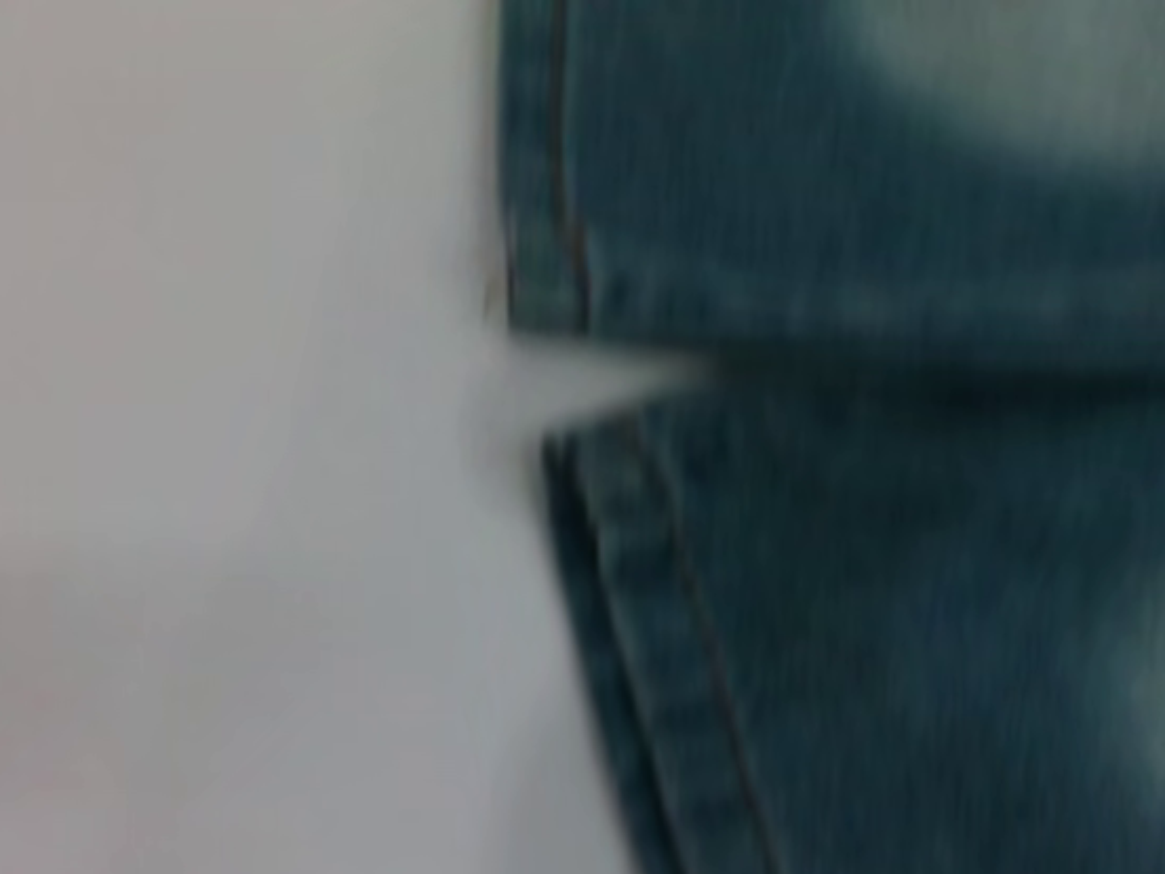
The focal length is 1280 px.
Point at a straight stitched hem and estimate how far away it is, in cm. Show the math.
Location: (649, 651)
Edge pixels: (607, 751), (730, 714)
Size in the image = sqrt((730 - 607)^2 + (751 - 714)^2) = 128 px
Real size ≈ 2.6 cm
Depth = focal length * real size / size in the image = 1280 * 2.6 / 128 = 26.0 cm
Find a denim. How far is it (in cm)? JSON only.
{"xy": [917, 584], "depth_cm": 26.2}
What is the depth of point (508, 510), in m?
0.270
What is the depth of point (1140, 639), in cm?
25.8
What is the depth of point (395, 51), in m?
0.309
